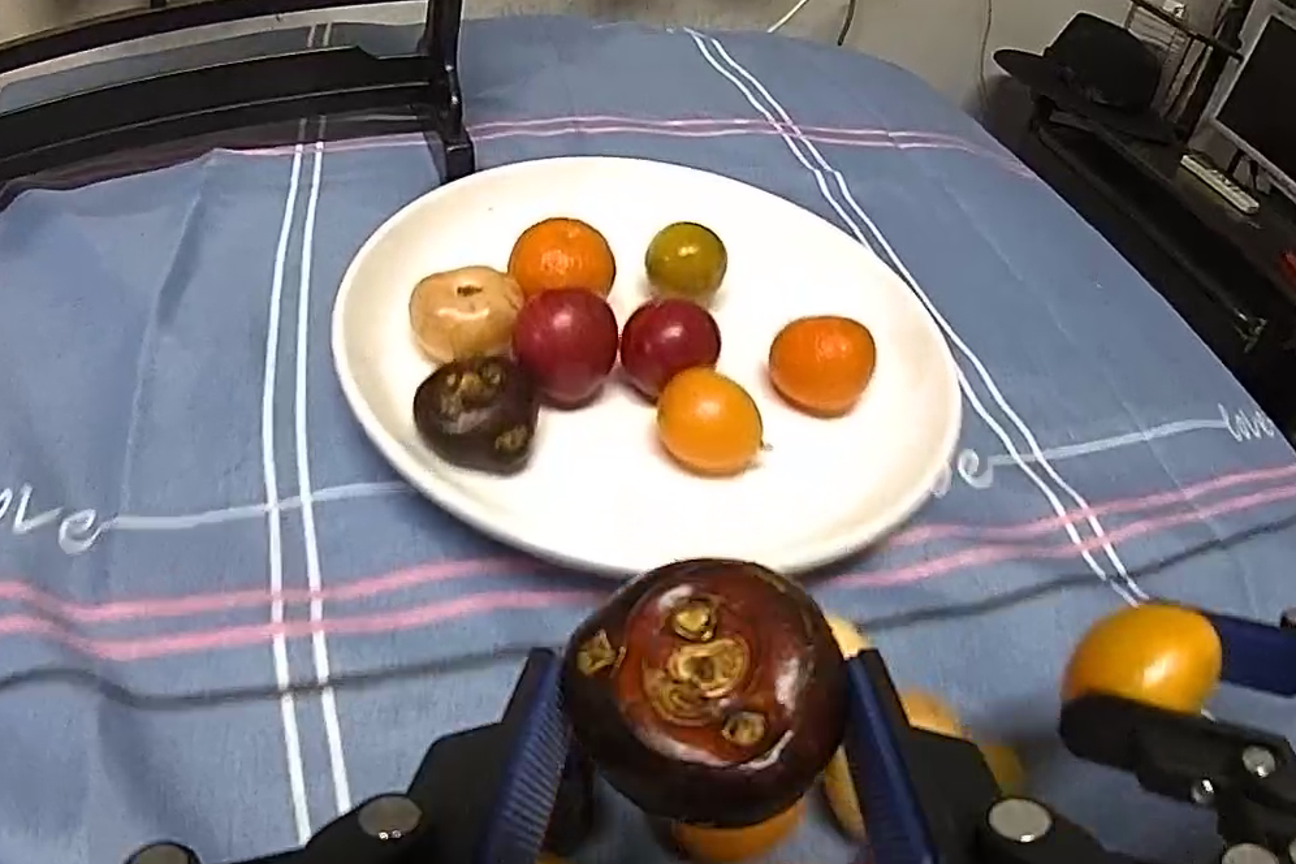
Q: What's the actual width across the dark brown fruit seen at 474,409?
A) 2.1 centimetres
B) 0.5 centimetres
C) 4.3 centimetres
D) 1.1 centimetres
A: C
